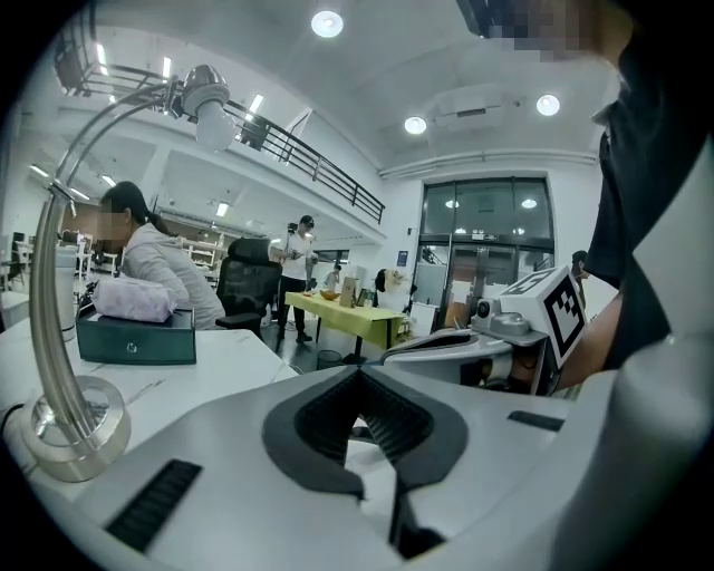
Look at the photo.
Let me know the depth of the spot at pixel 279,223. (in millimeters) 4541 mm.
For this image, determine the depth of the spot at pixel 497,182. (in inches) 133.5 in.
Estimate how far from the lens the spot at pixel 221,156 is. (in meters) 1.759 m.
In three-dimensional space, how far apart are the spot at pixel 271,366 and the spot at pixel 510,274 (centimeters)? 472.5 cm.
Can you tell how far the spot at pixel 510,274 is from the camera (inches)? 123.4 in.
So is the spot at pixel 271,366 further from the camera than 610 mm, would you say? No.
